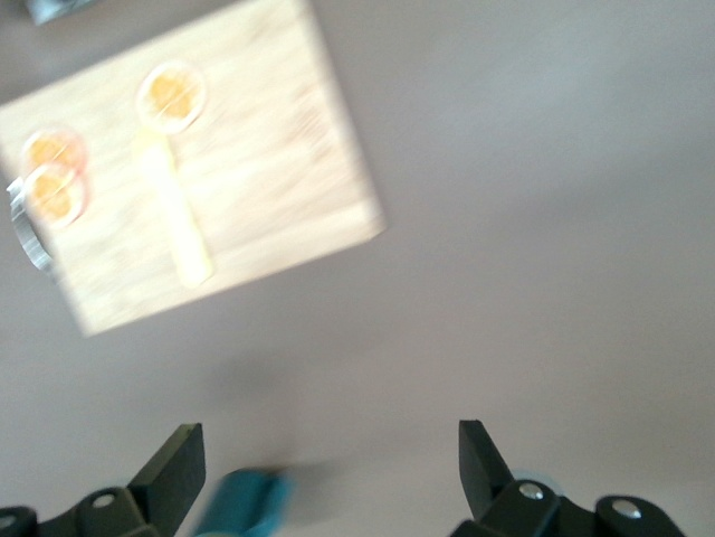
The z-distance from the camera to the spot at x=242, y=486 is 18.5 inches.
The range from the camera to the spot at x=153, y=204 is 16.5 inches.
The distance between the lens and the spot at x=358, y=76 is 15.8 inches.
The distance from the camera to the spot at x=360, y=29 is 15.5 inches.
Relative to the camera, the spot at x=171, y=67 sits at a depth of 15.4 inches.
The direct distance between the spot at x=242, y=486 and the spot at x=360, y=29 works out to 18.9 inches.
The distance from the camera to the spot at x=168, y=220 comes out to 16.7 inches.
